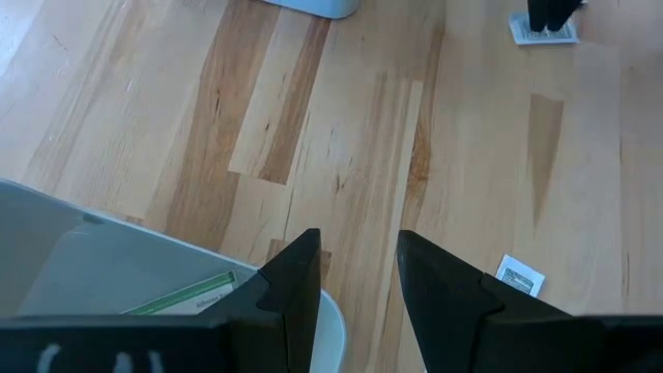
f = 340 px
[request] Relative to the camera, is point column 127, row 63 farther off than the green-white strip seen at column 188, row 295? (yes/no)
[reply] yes
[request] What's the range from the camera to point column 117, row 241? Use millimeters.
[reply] The camera is 220 millimeters from point column 117, row 241.
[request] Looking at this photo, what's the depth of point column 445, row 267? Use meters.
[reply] That's 0.078 meters.
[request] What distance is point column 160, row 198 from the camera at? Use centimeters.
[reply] It's about 23.4 centimeters away.
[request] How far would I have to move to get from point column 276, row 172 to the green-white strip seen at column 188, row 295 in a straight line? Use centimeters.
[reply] They're about 10.1 centimeters apart.
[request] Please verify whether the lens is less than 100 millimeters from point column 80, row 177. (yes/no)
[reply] no
